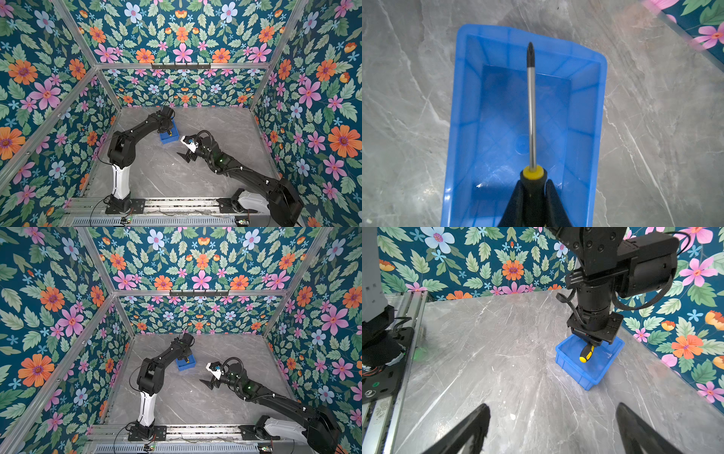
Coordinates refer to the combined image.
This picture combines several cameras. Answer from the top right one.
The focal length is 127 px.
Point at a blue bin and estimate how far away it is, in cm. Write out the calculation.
Pixel: (464, 117)
Edge pixels: (450, 124), (600, 137)
Size in the image = sqrt((600 - 450)^2 + (137 - 124)^2) = 151 px
Actual size ≈ 13.2 cm
Distance = focal length * actual size / size in the image = 127 * 13.2 / 151 = 11.1 cm
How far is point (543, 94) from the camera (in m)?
0.171
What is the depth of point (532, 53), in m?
0.079
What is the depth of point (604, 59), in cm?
12.6
